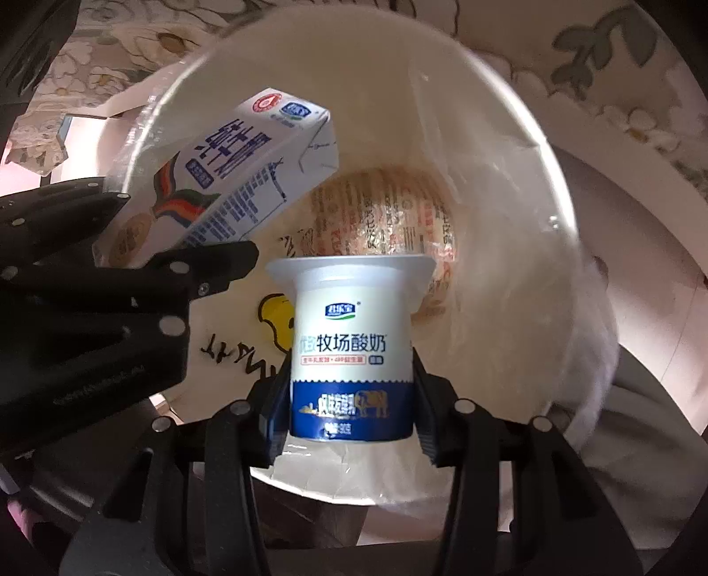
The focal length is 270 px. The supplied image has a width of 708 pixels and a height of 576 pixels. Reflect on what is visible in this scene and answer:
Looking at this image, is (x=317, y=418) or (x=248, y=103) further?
(x=248, y=103)

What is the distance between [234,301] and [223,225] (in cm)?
15.0

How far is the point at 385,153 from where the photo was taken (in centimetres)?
23.0

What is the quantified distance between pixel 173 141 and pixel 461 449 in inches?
7.79

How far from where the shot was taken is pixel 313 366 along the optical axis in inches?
3.34

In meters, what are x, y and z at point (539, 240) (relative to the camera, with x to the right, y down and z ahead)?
(0.064, -0.017, 0.075)

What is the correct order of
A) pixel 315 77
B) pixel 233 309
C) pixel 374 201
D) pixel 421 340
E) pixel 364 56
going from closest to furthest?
1. pixel 364 56
2. pixel 315 77
3. pixel 233 309
4. pixel 421 340
5. pixel 374 201

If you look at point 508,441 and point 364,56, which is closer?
point 508,441

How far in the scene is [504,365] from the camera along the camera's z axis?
0.349 ft

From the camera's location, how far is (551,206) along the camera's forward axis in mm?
64

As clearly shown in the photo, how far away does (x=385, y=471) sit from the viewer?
0.413 ft

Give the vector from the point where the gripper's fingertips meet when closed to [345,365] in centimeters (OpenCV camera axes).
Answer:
(-0.3, -1.3, -4.7)

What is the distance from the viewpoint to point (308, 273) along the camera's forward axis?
95mm

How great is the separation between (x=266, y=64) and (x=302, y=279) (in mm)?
115

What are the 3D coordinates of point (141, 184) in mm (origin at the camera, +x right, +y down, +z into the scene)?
(-128, -65, 119)

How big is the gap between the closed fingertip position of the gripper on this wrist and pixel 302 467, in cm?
8.2

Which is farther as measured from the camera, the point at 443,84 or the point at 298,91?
the point at 298,91

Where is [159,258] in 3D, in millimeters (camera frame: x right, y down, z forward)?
(-65, -11, 75)

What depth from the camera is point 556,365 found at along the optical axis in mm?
70

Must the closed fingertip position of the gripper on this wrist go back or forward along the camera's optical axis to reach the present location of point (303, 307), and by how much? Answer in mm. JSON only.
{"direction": "back", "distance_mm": 33}

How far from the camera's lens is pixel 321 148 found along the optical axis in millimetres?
102

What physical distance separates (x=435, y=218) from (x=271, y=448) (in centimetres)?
30.3

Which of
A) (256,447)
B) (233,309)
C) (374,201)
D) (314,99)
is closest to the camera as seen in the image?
(256,447)

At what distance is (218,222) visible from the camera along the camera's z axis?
0.092m

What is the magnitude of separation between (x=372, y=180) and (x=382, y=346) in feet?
0.875

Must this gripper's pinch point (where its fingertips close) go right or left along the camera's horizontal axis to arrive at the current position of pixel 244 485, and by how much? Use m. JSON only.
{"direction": "left", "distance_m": 0.025}

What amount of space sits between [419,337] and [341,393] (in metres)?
0.206
